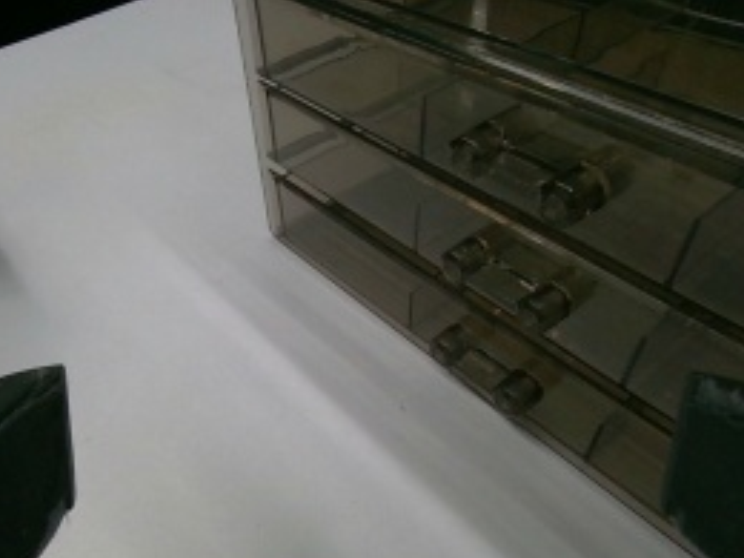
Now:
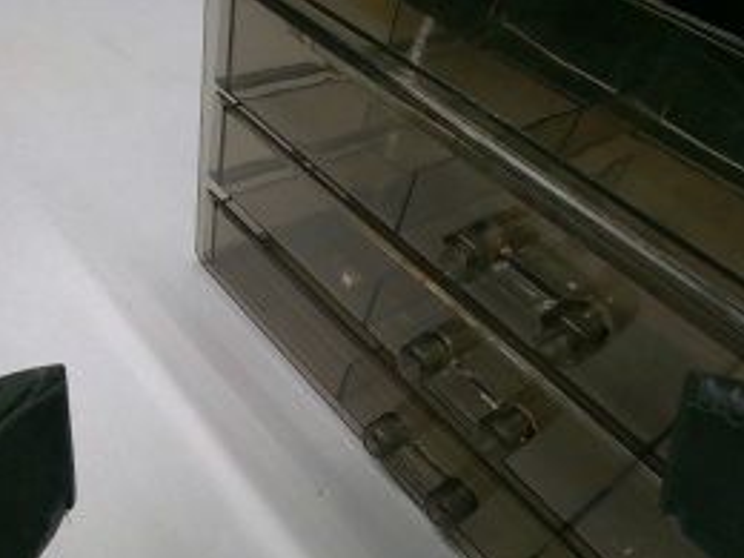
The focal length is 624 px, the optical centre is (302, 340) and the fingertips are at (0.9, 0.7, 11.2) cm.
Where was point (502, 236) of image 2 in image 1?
[503, 131]
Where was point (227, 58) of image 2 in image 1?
[261, 49]
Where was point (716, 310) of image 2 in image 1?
[709, 150]
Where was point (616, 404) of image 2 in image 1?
[627, 254]
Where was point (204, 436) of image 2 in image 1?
[294, 374]
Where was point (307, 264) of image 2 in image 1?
[368, 216]
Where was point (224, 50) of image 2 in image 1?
[257, 41]
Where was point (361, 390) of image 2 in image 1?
[430, 317]
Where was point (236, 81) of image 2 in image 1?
[273, 67]
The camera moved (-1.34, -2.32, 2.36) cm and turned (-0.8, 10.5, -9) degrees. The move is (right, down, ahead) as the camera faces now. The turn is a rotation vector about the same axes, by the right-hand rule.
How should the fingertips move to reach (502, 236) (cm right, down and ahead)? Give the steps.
Same point in image 1: (503, 131)
Lens distortion: small
Without the rotation = (503, 131) rotated by (0.8, -10.5, 9) degrees = (413, 155)
Shift in x = 413 - 502 = -89 px
Pixels from centre = 413 - 302 = 111 px
Depth = (focal length * move right - pixels from centre * move ahead) / shift = (624 * (-1.34) - 111 * 2.36) / (-89) = (-836.16 - 261.96) / (-89) = -1098.12 / (-89) = 12.3 cm
Right of the camera = (x - centre x) * depth / focal length = (502 - 302) * 12.3 / 624 = 3.9 cm
Down from the camera = (y - centre y) * depth / focal length = (236 - 340) * 12.3 / 624 = -2.1 cm
Offset = (right, down, depth) - fingertips = (3.9, -2.1, 12.3) - (0.9, 0.7, 11.2) = (3.0, -2.8, 1.1) cm
Between the fingers? no
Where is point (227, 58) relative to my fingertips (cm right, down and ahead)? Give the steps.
Same point in image 1: (261, 49)
Lens distortion: small
Without the rotation = (261, 49) rotated by (0.8, -10.5, 9) degrees = (192, 20)
Shift in y = 20 - 58 = -38 px
Pixels from centre = 20 - 340 = -320 px
Depth = (focal length * move down - pixels from centre * move ahead) / shift = (624 * (-2.32) - (-320) * 2.36) / (-38) = (-1447.68 - (-755.2)) / (-38) = -692.48 / (-38) = 18.2 cm
Right of the camera = (x - centre x) * depth / focal length = (227 - 302) * 18.2 / 624 = -2.2 cm
Down from the camera = (y - centre y) * depth / focal length = (58 - 340) * 18.2 / 624 = -8.2 cm
Offset = (right, down, depth) - fingertips = (-2.2, -8.2, 18.2) - (0.9, 0.7, 11.2) = (-3.1, -8.9, 7.0) cm
Between the fingers? no
